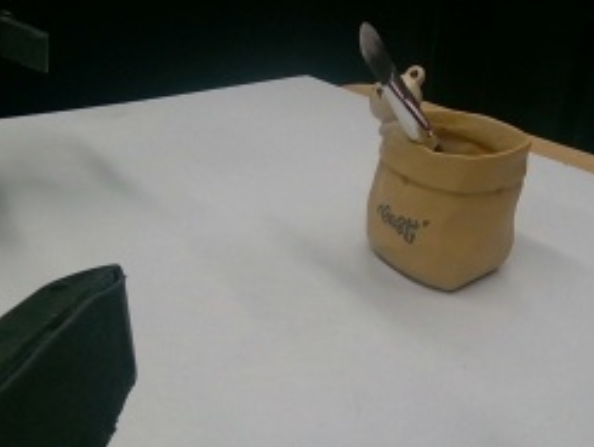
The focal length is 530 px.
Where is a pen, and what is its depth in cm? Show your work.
Pixel: (392, 93)
Edges: (360, 30), (424, 138)
Apparent size = √((424 − 360)² + (138 − 30)²) = 126 px
True size ≈ 6.1 cm
Distance = focal length × true size ÷ apparent size = 530 × 6.1 ÷ 126 = 25.7 cm
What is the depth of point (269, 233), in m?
0.34
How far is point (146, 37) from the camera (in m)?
0.87
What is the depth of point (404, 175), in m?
0.27
